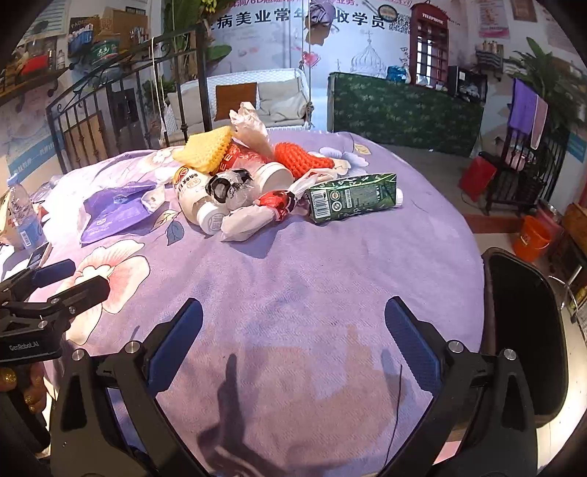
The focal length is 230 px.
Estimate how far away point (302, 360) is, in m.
0.156
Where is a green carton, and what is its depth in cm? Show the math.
Pixel: (352, 198)
Edge pixels: (346, 176), (355, 215)
Size in the image = sqrt((355 - 346)**2 + (215 - 176)**2) = 40 px
Real size ~ 5.3 cm
Distance from the camera = focal length * real size / size in the image = 230 * 5.3 / 40 = 30.5 cm
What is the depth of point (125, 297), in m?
0.198
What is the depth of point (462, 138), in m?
2.066
